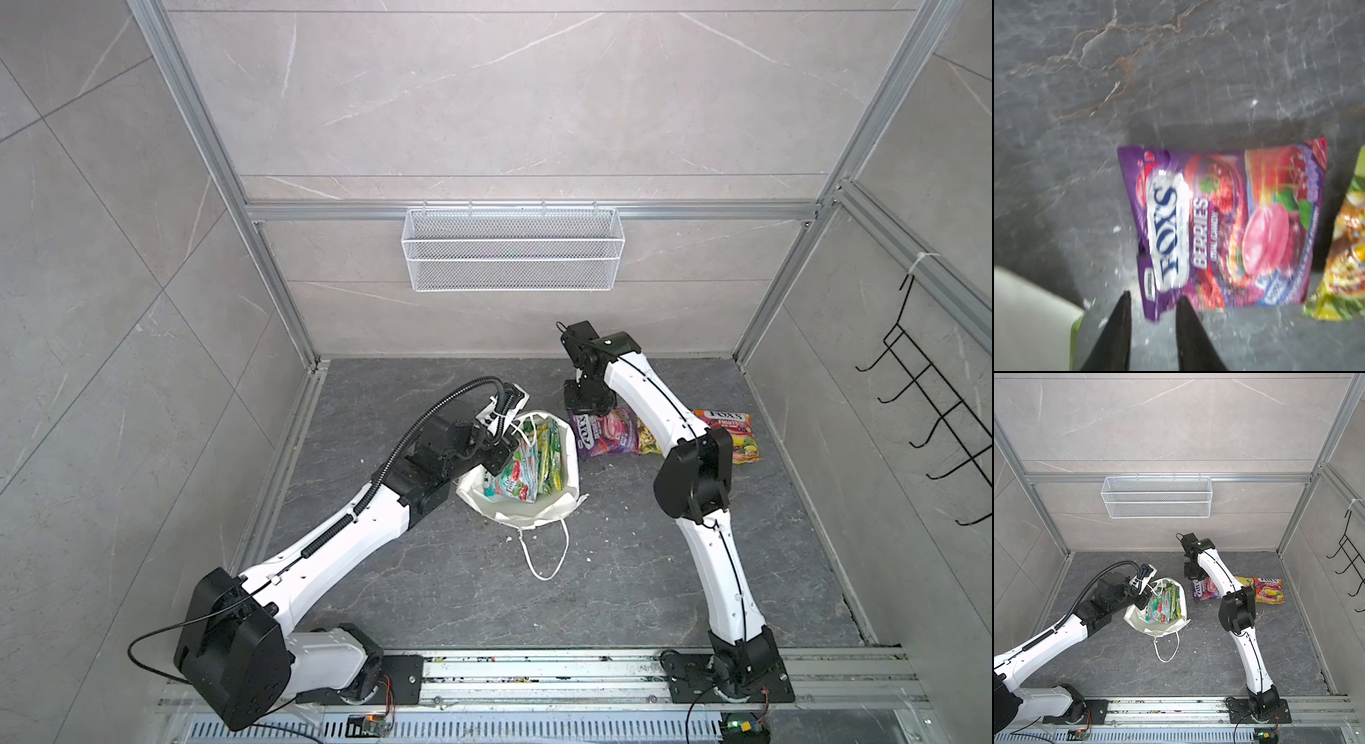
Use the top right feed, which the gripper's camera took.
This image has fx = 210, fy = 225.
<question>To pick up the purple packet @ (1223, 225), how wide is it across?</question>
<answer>approximately 135 mm</answer>
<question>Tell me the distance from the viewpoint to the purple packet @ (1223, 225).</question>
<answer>approximately 153 mm</answer>
